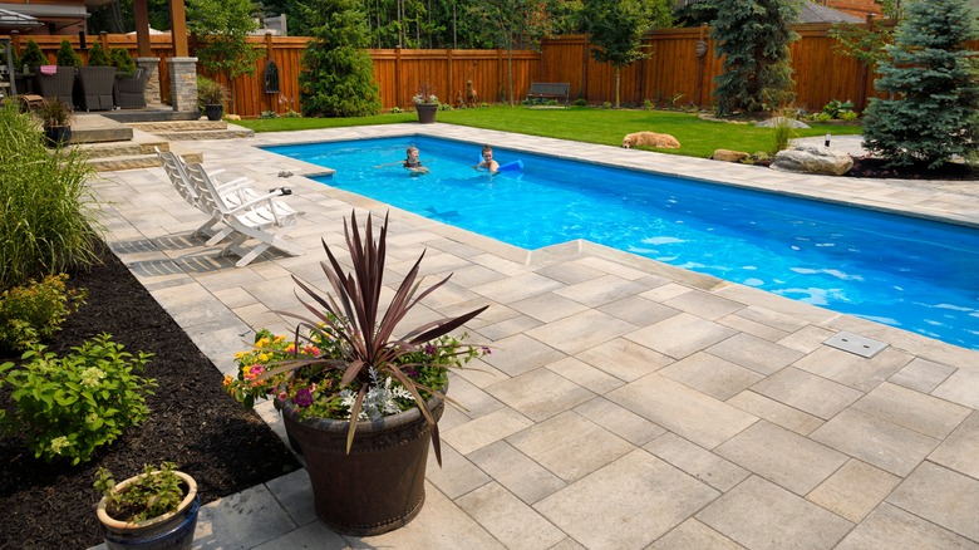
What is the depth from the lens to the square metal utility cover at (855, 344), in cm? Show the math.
Edges: (823, 342), (888, 344)
True size parallel to the image plane ≈ 39.1 cm
Apparent size = √((888 - 823)² + (344 - 342)²) = 65 px
Focal length ≈ 710 px
Distance from the camera = focal length × true size / apparent size = 710 × 39.1 / 65 = 427.1 cm
